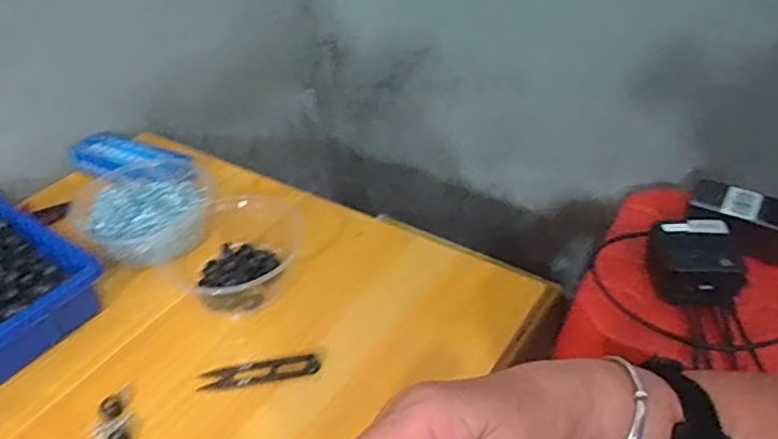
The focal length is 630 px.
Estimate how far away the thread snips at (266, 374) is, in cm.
53.6
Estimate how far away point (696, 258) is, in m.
0.624
